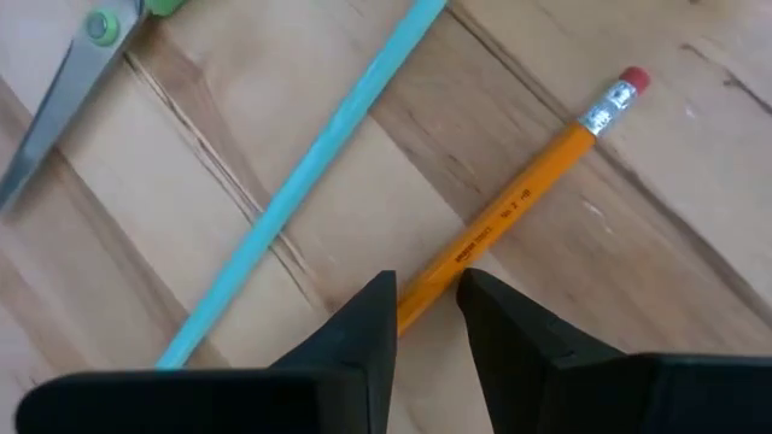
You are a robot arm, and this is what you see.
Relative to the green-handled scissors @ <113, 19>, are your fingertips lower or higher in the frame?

The fingertips are lower in the frame.

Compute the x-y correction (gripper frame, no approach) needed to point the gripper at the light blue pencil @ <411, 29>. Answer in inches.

To center the light blue pencil @ <411, 29> on the tool axis, the gripper moves 0.2 inches to the left and 2.6 inches up.

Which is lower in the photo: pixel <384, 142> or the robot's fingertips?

In the photo, the robot's fingertips appear lower than pixel <384, 142>.

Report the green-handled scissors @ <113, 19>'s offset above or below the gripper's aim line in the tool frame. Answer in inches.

The up/down move of the end effector in its own frame that lines it up with the green-handled scissors @ <113, 19> is 2.8 inches up.

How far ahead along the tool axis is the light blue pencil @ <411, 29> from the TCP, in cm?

The light blue pencil @ <411, 29> lies ahead of the gripper tips, along the gripper axis, by 1.8 centimeters.

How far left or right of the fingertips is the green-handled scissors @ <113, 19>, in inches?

With respect to the gripper tips, the lateral displacement of the green-handled scissors @ <113, 19> is 3.7 inches to the left.

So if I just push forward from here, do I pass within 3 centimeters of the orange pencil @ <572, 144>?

no

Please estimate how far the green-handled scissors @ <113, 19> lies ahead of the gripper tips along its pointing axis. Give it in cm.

In the pointing direction, the distance still to close between the jaws and the green-handled scissors @ <113, 19> is 3.2 centimeters.

